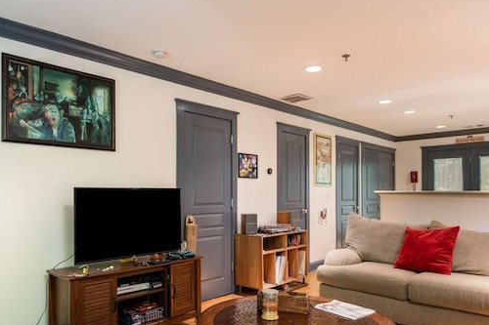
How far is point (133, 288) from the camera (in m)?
2.979
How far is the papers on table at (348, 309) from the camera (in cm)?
229.1
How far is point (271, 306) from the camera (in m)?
2.148
